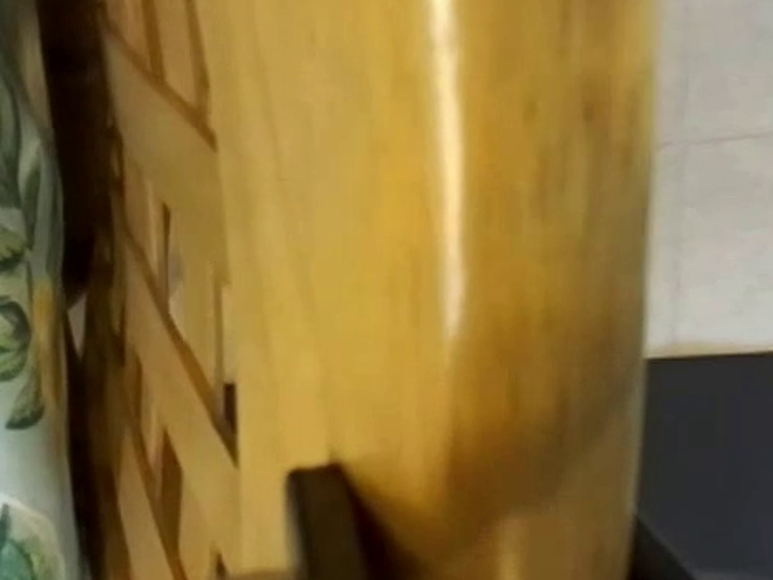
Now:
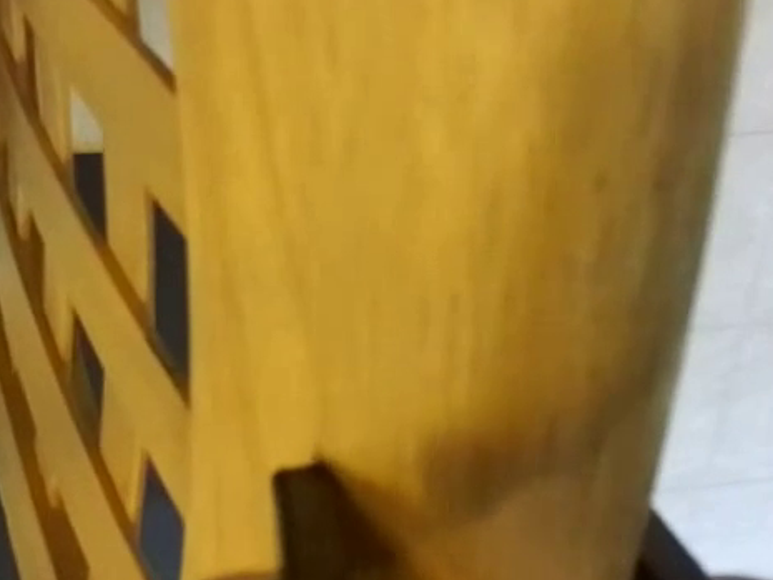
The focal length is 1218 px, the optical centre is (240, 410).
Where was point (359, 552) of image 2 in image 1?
moved
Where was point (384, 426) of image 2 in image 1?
moved
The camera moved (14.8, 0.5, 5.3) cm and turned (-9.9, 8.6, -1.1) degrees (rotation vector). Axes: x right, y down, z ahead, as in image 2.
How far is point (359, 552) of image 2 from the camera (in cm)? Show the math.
Same point in image 1: it moved, so can't triangulate
Estimated depth ≈ 15.8 cm
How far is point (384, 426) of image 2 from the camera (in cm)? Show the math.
Same point in image 1: it moved, so can't triangulate
Estimated depth ≈ 14.7 cm
